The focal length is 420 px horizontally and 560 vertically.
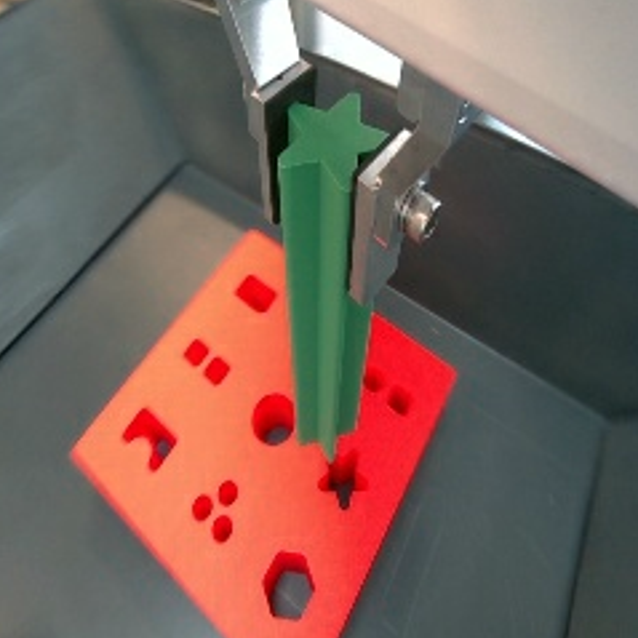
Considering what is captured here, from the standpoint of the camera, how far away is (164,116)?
53.2 centimetres

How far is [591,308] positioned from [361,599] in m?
0.256

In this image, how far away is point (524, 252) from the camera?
0.352 metres

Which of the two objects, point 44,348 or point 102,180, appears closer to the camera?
point 44,348

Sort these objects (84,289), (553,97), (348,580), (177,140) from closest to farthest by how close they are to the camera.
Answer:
(553,97)
(348,580)
(84,289)
(177,140)

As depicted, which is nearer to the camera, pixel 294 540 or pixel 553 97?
pixel 553 97

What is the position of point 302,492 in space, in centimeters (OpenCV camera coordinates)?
(-1.2, 9.8, 31.1)

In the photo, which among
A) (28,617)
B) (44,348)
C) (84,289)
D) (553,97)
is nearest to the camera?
(553,97)

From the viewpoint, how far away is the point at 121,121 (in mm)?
497

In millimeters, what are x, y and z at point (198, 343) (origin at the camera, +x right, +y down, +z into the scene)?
(-109, 16, 373)

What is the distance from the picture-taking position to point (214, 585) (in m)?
0.281

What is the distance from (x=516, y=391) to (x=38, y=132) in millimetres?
534

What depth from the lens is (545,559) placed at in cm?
34.0

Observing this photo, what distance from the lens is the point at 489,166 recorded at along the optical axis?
0.332 metres

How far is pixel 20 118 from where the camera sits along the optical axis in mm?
424

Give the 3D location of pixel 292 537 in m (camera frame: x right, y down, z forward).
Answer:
(-0.019, 0.118, 0.296)

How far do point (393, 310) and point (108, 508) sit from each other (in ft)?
1.013

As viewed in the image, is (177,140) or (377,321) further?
(177,140)

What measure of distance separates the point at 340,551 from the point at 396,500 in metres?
0.051

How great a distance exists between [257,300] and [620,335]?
12.46 inches

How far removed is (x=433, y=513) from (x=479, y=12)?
336mm

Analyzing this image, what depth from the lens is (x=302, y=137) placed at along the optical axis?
0.430 ft

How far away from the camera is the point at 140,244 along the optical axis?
49.0 centimetres
